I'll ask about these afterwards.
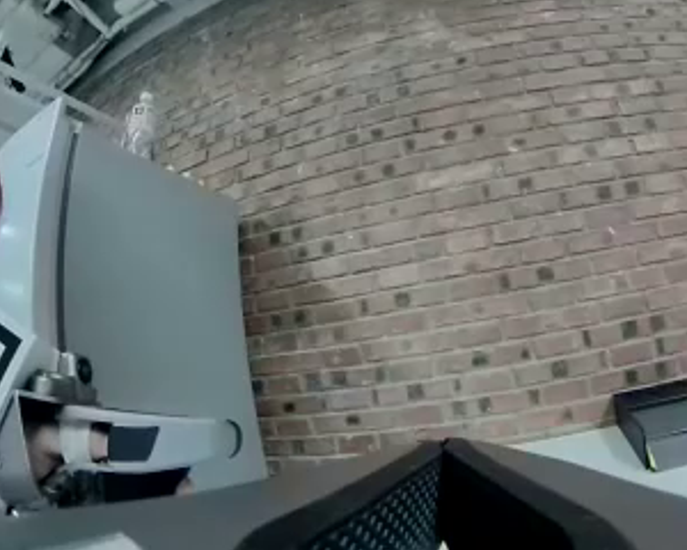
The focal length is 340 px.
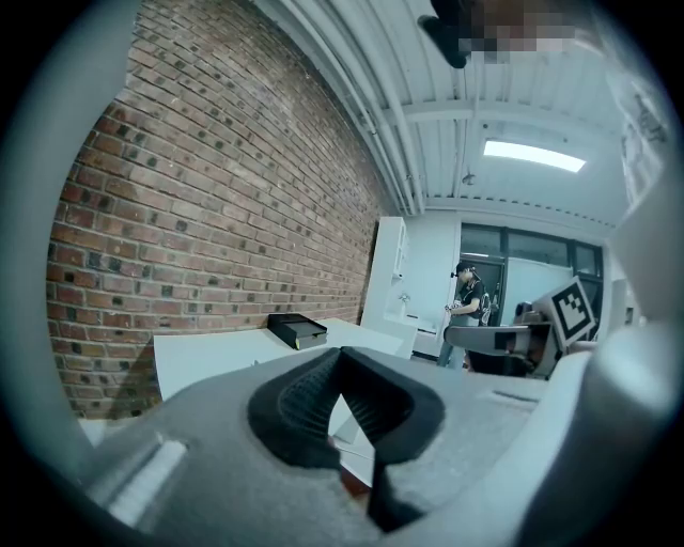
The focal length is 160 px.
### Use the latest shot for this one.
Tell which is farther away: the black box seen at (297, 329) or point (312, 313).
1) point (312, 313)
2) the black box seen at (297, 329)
1) point (312, 313)

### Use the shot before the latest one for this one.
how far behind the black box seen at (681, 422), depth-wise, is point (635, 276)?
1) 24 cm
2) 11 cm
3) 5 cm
1) 24 cm

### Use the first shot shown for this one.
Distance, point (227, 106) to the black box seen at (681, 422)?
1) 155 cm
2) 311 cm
1) 155 cm

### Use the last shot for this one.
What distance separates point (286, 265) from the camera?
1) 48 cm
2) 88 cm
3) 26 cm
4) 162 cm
2) 88 cm

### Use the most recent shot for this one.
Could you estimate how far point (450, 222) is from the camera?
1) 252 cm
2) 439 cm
1) 252 cm

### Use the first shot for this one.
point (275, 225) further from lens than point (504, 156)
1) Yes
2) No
1) Yes

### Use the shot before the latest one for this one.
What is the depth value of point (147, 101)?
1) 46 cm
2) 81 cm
2) 81 cm

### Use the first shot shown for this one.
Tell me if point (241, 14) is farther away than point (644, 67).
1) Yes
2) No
1) Yes

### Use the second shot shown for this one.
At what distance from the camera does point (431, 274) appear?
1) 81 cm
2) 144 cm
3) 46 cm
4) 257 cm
4) 257 cm

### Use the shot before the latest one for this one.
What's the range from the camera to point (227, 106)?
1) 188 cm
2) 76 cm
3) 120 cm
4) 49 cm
3) 120 cm

